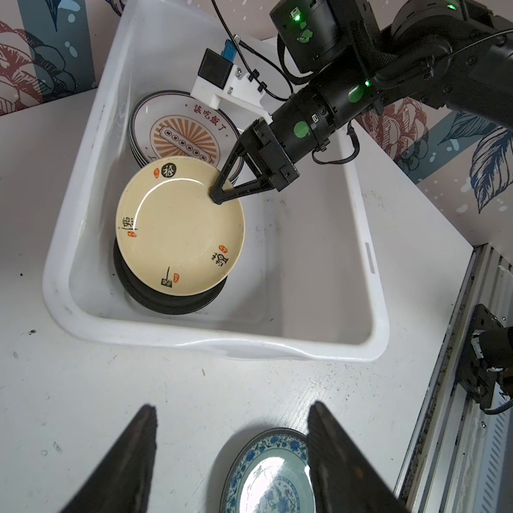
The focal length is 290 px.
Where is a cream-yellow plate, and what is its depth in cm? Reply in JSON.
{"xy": [181, 236], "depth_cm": 35.3}
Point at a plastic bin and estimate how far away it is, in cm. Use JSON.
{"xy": [300, 303], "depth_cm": 40.3}
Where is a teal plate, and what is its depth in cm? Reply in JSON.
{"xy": [269, 476], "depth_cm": 33.5}
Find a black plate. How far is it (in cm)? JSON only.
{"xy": [175, 305], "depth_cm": 34.8}
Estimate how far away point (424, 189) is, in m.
0.77
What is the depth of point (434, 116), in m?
0.67
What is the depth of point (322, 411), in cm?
8.7
